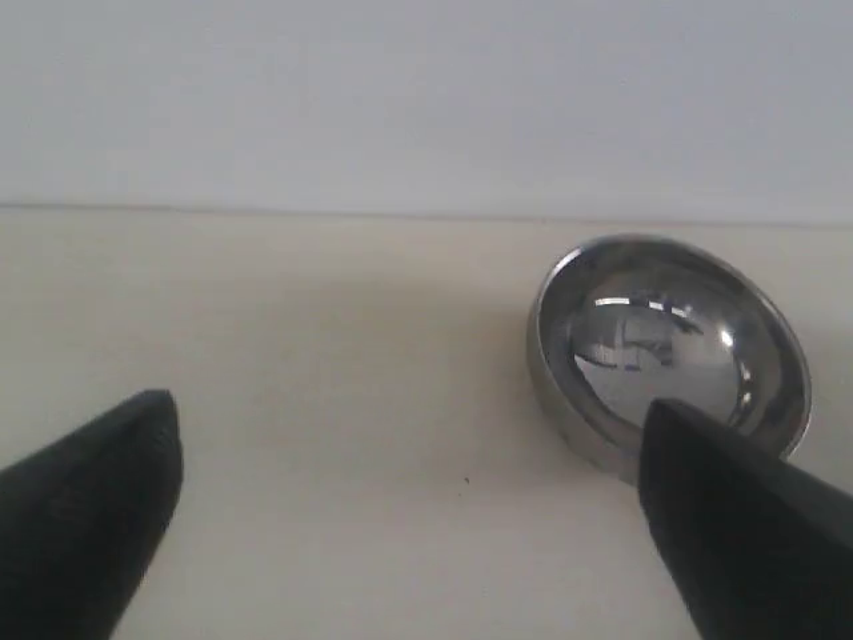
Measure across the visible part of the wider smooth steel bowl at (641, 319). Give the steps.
Real size ~ 13.7 cm
Edge pixels: (531, 374), (790, 330)
Apparent size = sqrt((790 - 531)**2 + (374 - 330)**2) = 263 px
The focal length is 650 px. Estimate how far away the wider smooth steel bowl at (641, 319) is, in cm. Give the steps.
Distance = focal length * real size / apparent size = 650 * 13.7 / 263 = 33.9 cm
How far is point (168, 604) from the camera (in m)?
0.282
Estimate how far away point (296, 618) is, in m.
0.286
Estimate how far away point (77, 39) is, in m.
0.301
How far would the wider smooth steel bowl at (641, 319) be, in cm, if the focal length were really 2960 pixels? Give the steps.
Distance = focal length * real size / apparent size = 2960 * 13.7 / 263 = 154.2 cm
